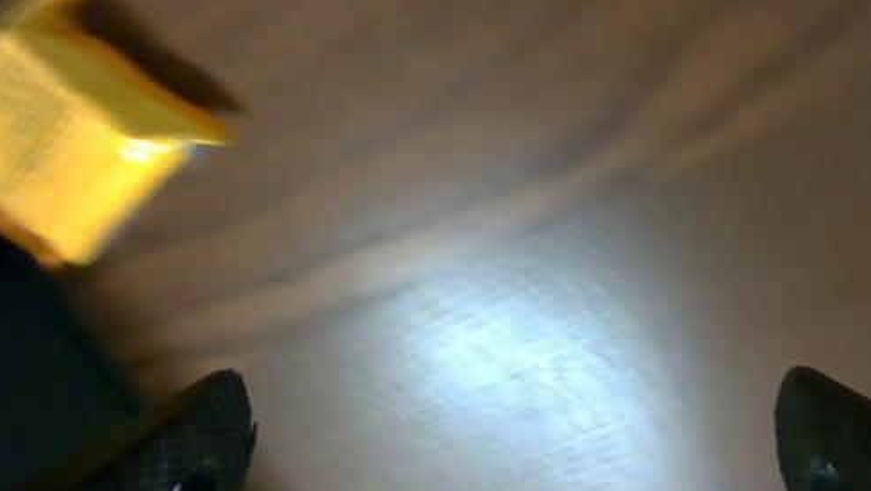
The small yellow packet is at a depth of 15.1 centimeters.
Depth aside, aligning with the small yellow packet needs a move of 11.6 centimeters to the left and 2.5 centimeters up.
